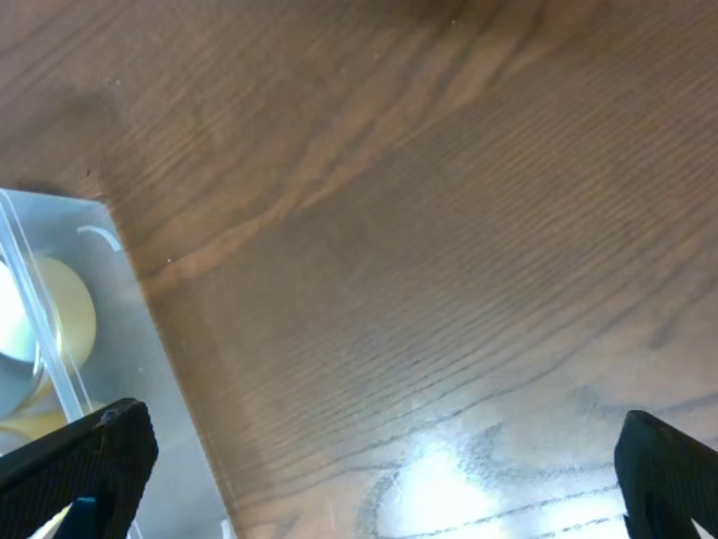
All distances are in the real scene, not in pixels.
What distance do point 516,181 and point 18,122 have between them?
376mm

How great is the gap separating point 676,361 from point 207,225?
1.016 feet

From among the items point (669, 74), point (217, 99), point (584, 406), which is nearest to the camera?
point (669, 74)

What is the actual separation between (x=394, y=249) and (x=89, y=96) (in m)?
0.255

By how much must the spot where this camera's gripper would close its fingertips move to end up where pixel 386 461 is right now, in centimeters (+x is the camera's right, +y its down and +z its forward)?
(1.5, 9.5, 23.0)

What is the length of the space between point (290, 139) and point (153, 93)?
111 millimetres

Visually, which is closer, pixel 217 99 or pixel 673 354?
pixel 673 354

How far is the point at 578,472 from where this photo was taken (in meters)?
0.290

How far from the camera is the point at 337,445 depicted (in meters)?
0.334

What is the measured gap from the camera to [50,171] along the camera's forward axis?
1.245ft

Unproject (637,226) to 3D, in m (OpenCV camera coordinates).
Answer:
(0.158, -0.024, 0.267)

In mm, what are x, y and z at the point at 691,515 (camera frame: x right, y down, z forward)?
(51, 38, 72)

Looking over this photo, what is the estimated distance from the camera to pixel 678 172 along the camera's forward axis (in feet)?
0.849

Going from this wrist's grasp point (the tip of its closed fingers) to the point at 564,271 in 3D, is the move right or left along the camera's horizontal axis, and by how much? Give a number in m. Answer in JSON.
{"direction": "right", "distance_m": 0.118}

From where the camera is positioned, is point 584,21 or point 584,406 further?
point 584,406

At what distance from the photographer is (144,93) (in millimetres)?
349

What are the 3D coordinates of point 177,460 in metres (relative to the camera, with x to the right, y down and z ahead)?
(-0.132, 0.139, 0.358)

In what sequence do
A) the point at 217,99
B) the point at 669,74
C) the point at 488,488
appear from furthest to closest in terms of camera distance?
the point at 217,99 > the point at 488,488 > the point at 669,74

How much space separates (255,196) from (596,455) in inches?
10.71

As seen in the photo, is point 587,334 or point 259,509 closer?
point 587,334

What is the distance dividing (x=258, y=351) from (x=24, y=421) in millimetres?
159

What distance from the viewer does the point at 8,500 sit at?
67 millimetres

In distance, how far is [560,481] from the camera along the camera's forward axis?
0.963 ft

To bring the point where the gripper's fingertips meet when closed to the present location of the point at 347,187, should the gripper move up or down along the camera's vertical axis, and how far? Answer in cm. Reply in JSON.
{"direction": "up", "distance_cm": 8.7}

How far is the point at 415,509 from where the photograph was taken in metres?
0.323

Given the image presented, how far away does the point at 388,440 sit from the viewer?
12.73 inches

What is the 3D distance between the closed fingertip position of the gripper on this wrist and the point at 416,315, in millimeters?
217
